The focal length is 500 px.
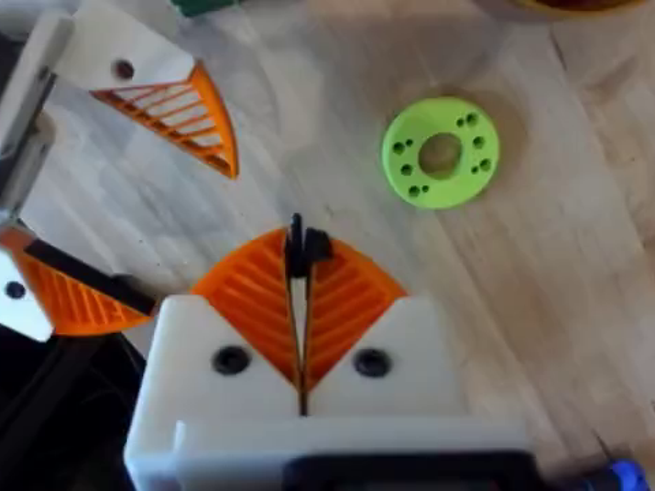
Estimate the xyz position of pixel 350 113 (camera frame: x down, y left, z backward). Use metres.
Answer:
(-0.106, -0.018, -0.403)

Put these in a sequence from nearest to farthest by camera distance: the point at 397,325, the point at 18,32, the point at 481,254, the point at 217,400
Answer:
the point at 217,400 < the point at 397,325 < the point at 18,32 < the point at 481,254

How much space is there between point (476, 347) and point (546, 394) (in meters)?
0.097

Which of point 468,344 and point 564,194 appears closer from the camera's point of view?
point 564,194

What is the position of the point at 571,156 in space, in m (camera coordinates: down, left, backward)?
(-0.075, -0.202, -0.431)

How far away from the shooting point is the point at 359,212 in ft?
1.425

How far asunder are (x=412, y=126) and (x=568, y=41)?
0.136 m

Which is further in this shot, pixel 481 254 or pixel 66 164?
pixel 481 254

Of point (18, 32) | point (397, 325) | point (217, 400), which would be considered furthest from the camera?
point (18, 32)

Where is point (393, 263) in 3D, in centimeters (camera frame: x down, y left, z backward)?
(1.7, -5.9, -45.6)

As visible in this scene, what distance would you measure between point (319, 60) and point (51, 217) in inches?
10.57

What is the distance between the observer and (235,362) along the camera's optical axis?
13.8 centimetres

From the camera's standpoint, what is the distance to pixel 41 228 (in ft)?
1.407

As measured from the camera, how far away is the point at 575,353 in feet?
1.661

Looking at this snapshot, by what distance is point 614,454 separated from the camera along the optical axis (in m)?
0.560

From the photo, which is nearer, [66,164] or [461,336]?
[66,164]

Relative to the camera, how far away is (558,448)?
0.551 meters

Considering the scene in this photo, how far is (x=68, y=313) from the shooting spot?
0.837 feet

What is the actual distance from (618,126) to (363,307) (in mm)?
365

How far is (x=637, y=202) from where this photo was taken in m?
0.451

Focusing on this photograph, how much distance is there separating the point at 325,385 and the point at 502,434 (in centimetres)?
4.3

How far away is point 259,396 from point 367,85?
12.65 inches

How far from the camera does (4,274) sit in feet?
0.793
